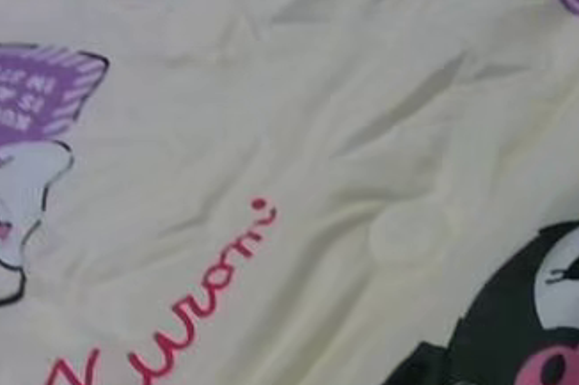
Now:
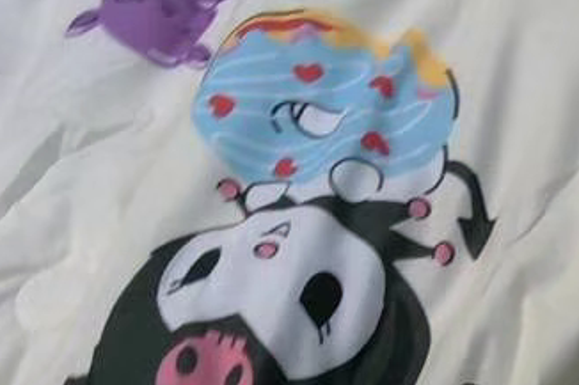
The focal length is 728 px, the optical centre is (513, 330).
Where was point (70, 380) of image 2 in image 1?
[424, 346]
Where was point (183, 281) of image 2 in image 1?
[566, 273]
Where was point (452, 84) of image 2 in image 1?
out of view
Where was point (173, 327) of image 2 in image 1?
[546, 325]
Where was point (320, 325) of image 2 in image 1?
out of view
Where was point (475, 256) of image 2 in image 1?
out of view
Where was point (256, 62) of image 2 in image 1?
out of view
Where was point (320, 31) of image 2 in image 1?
out of view
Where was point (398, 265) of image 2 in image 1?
out of view
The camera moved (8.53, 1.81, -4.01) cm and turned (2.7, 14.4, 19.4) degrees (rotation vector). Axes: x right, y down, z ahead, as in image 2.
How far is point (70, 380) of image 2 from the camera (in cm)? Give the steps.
Same point in image 1: (424, 346)
Lens distortion: small
Corrected for the turn = (424, 346) rotated by (-2.7, -14.4, -19.4) degrees = (249, 445)
Shift in x = 249 − 70 = 179 px
Pixels from centre = 249 − 513 = -264 px
Depth = (focal length × move right − pixels from centre × move ahead) / shift = (728 × 8.53 − (-264) × (-4.01)) / 179 = (6209.84 − 1058.64) / 179 = 5151.2 / 179 = 28.8 cm
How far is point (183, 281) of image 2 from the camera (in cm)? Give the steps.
Same point in image 1: (566, 273)
Lens distortion: small
Corrected for the turn = (566, 273) rotated by (-2.7, -14.4, -19.4) degrees = (369, 323)
Shift in x = 369 − 183 = 186 px
Pixels from centre = 369 − 513 = -144 px
Depth = (focal length × move right − pixels from centre × move ahead) / shift = (728 × 8.53 − (-144) × (-4.01)) / 186 = (6209.84 − 577.44) / 186 = 5632.4 / 186 = 30.3 cm
